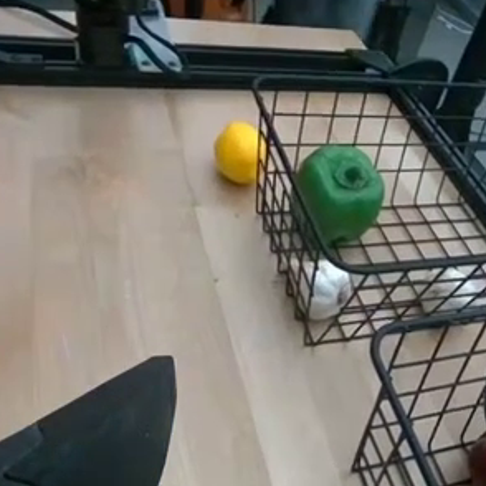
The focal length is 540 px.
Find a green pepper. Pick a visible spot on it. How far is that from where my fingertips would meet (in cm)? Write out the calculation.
Where the fingertips would meet: at (337, 381), depth ≈ 10.9 cm
Green pepper: at (339, 179), depth ≈ 45.4 cm
Forward = object depth − fingertip depth = 45.4 − 10.9 = 34.5 cm
Right of the fingertips ≈ 3.5 cm
Down from the fingertips ≈ -11.2 cm
Distance = √(forward² + right² + down²) = √(34.5² + 3.5² + (-11.2)²) = 36.4 cm
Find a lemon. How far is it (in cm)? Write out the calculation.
Position in the image: (240, 147)
Edge pixels: (226, 178), (252, 126)
Span in pixels = √((252 − 226)² + (178 − 126)²) = 58 px
True span ≈ 5.6 cm
Depth = focal length × true span / span in pixels = 540 × 5.6 / 58 = 52.1 cm
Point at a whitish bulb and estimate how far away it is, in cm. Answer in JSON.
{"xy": [324, 288], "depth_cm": 41.5}
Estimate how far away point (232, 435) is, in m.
0.36
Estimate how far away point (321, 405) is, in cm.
39.0
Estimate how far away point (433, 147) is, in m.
0.64
